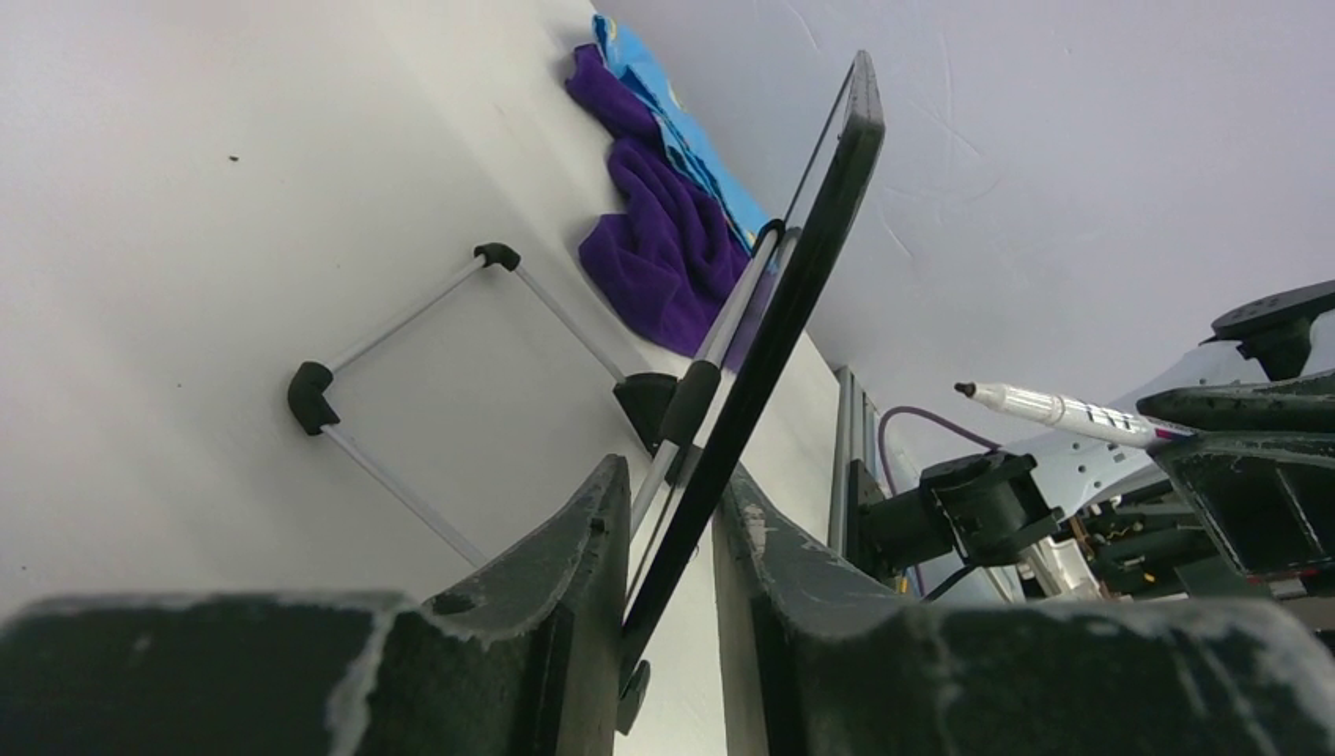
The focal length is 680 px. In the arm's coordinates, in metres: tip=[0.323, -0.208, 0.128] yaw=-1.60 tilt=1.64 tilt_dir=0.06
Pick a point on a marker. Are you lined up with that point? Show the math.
Marker: at (1063, 413)
Spot straight below the gripper: (360, 636)
Gap right in the image ≈ 0.092 m
Gap up in the image ≈ 0.038 m
Image right, in the arm's axes = (cos(yaw), sin(yaw)) = (cos(-1.60), sin(-1.60)) = (-0.029, -1.000)
Image up, in the arm's axes = (-sin(yaw), cos(yaw)) = (1.000, -0.029)
Move = gap right × image right + gap up × image up = 0.092 × (-0.029, -1.000) + 0.038 × (1.000, -0.029) = (0.035, -0.093) m
Target = tip + move = (0.323, -0.208) + (0.035, -0.093) = (0.358, -0.301) m
Length of the move = √(0.035² + (-0.093)²) = 0.099 m
Lined up (within 0.02 m)? 0.099 ≥ 0.02, so no
